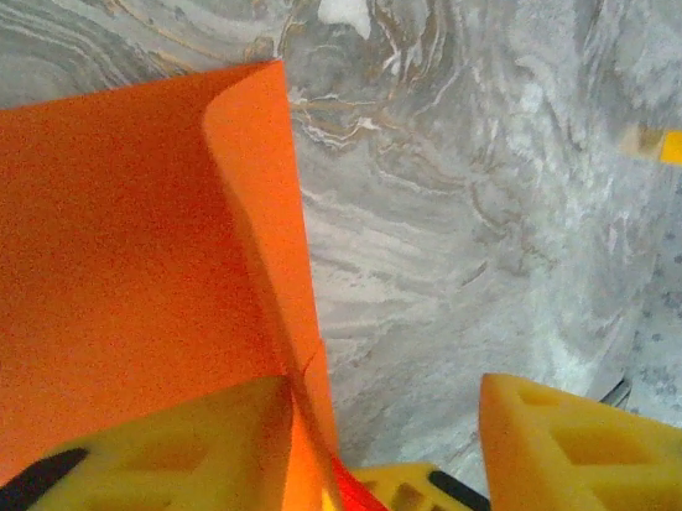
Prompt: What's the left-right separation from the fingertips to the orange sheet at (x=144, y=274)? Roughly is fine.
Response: 6 centimeters to the left, more or less.

